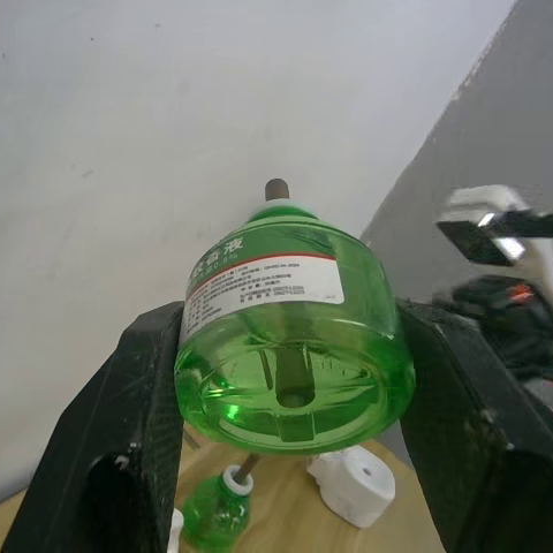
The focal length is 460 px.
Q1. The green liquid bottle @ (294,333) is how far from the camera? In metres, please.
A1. About 0.072 metres from the camera.

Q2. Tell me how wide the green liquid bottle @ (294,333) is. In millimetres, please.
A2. Around 39 millimetres across.

